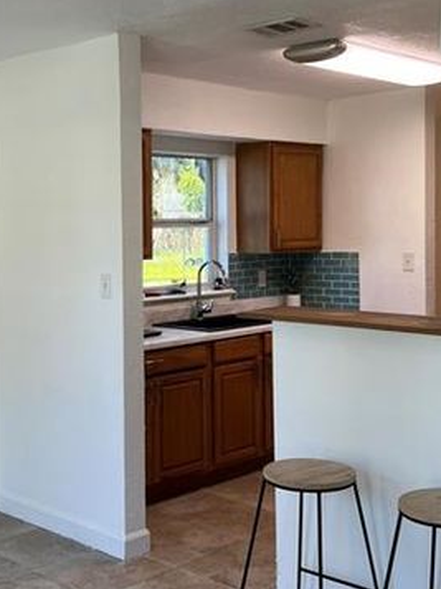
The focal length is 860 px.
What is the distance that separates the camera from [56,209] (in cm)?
412

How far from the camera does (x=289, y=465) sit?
2.98 meters

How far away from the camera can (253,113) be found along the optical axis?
5347 mm

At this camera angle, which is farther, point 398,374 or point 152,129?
point 152,129

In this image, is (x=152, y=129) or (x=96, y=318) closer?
(x=96, y=318)

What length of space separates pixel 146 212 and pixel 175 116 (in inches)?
24.0

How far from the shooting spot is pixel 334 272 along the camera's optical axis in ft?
19.5

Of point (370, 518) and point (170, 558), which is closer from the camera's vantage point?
point (370, 518)

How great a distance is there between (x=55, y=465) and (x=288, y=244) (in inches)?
88.6

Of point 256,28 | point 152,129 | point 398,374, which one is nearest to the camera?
point 398,374

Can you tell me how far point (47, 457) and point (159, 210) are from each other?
73.8 inches

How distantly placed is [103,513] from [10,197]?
5.43 feet

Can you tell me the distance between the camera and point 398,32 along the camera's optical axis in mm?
3831

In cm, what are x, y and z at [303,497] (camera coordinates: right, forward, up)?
(30, 315, -73)

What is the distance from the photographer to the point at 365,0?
3.29 metres

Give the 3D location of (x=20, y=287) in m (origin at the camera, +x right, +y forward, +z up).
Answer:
(-1.03, 4.38, 0.04)

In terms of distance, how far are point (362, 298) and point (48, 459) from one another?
8.18 feet

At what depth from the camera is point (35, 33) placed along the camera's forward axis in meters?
3.72

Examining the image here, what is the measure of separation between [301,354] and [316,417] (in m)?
0.23

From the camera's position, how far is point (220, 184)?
5.81m

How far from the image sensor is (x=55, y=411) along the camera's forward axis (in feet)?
13.8

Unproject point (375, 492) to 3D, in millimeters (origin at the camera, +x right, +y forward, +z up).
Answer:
(538, 3008, -683)

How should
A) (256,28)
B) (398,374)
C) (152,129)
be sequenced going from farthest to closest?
1. (152,129)
2. (256,28)
3. (398,374)
